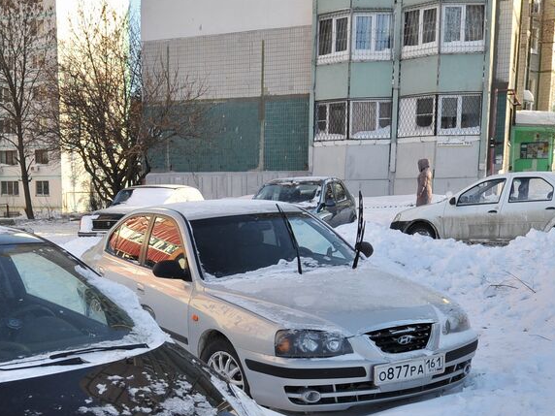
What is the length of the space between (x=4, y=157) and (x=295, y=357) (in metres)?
50.6

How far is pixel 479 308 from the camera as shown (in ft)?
27.7

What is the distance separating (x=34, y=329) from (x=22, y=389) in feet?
2.41

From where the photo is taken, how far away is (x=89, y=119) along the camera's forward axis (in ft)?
97.1

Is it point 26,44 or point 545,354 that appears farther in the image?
point 26,44

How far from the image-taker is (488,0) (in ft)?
102

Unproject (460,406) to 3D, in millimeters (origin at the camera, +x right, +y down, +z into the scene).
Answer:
(1291, 1422, 5339)

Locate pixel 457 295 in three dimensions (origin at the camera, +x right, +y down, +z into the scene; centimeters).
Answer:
(210, 106, 903)

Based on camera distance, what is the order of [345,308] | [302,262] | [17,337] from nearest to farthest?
[17,337], [345,308], [302,262]

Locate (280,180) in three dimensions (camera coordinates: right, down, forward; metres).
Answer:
(0.04, -0.59, 17.59)

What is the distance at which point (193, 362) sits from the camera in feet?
12.4

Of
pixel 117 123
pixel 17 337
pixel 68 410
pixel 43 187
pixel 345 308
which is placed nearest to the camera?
pixel 68 410

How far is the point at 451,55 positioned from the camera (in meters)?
31.1

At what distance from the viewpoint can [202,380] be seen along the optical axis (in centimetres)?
354

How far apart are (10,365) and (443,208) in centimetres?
1205

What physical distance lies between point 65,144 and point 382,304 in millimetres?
26792

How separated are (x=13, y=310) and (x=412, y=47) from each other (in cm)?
2955

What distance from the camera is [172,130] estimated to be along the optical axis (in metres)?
30.8

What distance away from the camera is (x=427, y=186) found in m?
20.7

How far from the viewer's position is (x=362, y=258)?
276 inches

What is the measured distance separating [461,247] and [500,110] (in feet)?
73.0

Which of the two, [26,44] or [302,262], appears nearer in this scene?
[302,262]

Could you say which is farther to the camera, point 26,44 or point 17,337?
point 26,44
